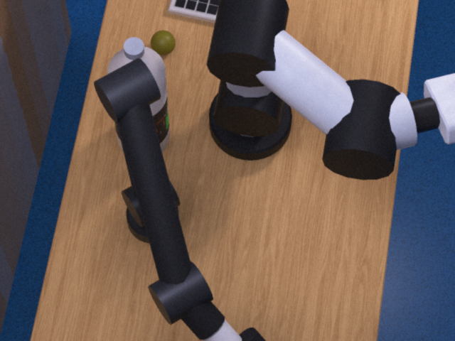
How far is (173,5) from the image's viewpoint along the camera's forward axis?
2.415m

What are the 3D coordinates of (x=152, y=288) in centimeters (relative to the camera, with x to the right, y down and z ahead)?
(-10.5, 16.5, 194.6)

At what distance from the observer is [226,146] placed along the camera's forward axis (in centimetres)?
229.0

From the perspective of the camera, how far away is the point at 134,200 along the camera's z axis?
2148 mm

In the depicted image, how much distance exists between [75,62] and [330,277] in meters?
1.279

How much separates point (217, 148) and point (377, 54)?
0.329 meters

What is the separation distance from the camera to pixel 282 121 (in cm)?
230.4

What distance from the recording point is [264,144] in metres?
2.287

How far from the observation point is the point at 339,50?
7.869 feet

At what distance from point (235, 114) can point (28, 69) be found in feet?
2.823

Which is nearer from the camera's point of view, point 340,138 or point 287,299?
point 340,138

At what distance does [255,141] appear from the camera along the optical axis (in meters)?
2.289

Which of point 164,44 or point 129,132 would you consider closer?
point 129,132

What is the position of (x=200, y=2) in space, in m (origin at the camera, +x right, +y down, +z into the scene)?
(-0.047, -0.291, 2.414)

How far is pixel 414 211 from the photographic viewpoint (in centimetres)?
317.1

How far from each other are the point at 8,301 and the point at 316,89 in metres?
1.282

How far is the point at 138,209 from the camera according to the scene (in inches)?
84.54

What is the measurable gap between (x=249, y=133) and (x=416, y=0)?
0.429 m

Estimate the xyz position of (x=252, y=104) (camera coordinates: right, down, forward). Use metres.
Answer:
(0.039, -0.102, 2.157)

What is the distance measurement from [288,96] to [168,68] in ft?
1.293

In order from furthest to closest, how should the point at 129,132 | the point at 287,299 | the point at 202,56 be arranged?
the point at 202,56 → the point at 287,299 → the point at 129,132

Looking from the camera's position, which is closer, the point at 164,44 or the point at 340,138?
the point at 340,138

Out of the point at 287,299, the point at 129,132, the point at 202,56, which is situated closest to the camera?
the point at 129,132
